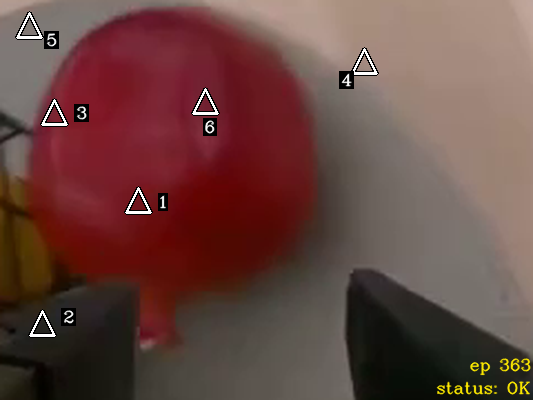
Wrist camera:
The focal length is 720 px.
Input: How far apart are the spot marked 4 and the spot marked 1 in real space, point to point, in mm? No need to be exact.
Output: 78 mm
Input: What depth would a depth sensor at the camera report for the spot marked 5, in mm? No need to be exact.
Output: 282 mm
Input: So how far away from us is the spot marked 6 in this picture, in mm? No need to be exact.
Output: 181 mm
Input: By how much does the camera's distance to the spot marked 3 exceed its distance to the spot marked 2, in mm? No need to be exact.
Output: 116 mm
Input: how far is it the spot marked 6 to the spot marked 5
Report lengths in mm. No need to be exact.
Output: 136 mm
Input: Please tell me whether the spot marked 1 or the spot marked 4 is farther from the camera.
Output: the spot marked 4
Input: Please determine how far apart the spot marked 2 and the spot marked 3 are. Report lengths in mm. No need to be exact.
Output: 127 mm
